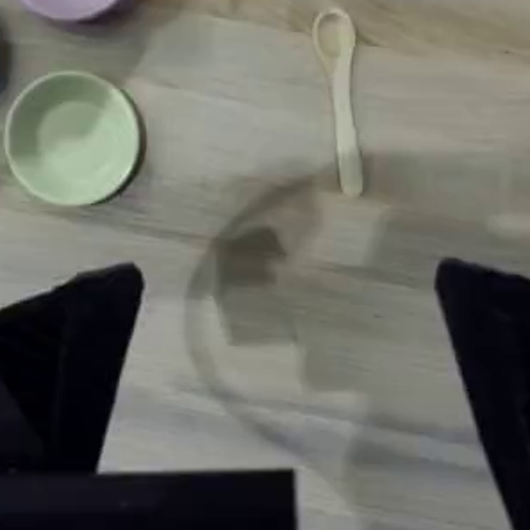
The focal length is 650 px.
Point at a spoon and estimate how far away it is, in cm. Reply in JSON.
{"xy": [339, 97], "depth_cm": 38.4}
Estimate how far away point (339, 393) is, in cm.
39.7
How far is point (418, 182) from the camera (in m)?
0.39
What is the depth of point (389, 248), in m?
0.39
